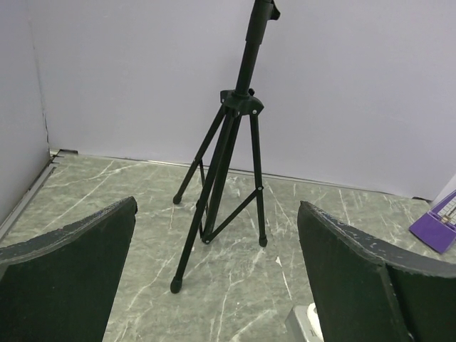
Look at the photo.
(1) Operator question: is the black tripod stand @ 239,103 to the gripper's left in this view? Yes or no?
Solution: no
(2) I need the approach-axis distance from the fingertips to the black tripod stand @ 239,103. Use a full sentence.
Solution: Looking down the gripper's axis, the fingertips are behind the black tripod stand @ 239,103 by 0.239 m.
